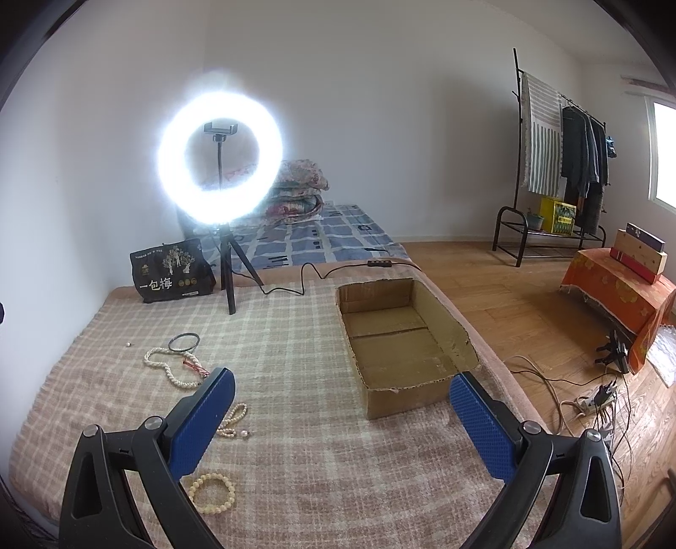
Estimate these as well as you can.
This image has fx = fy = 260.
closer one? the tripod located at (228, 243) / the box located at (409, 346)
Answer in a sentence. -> The box is closer to the camera.
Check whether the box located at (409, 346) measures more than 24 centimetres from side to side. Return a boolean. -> False
